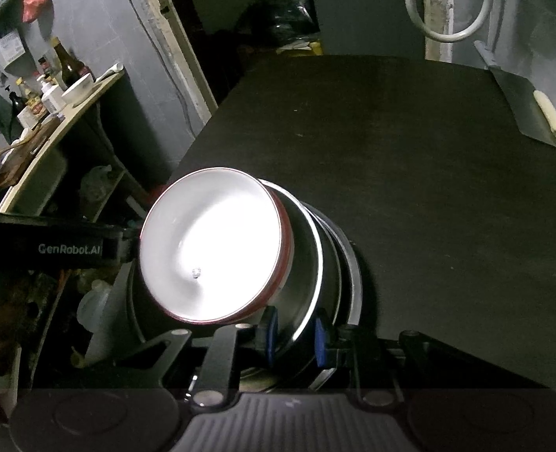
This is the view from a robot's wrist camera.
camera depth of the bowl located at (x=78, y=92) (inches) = 28
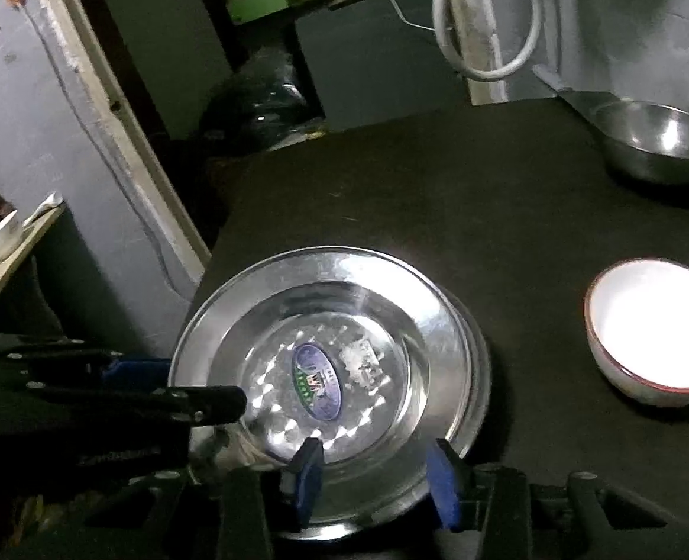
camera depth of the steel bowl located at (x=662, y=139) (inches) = 12
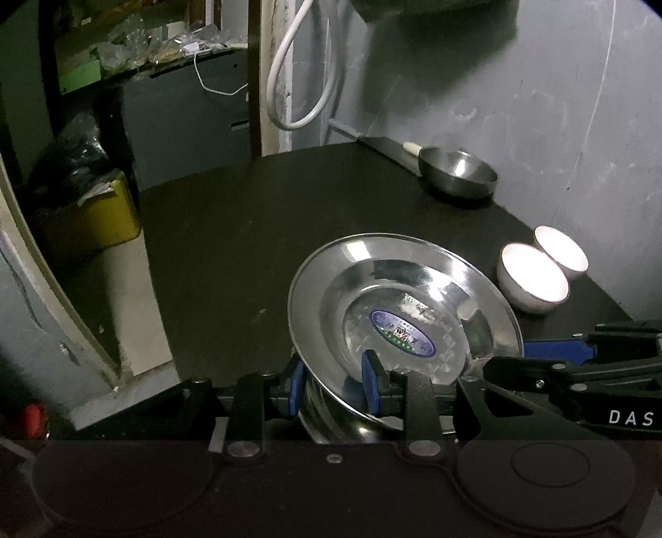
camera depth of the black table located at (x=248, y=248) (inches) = 12
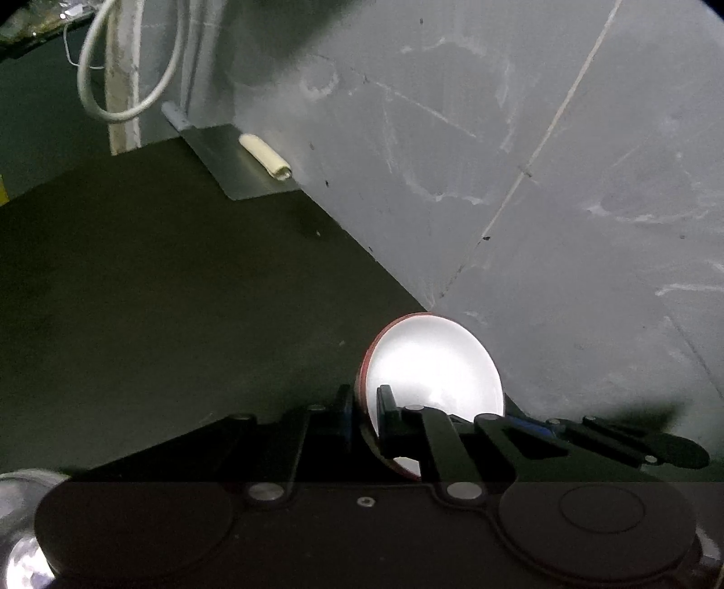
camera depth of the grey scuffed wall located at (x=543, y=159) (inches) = 7
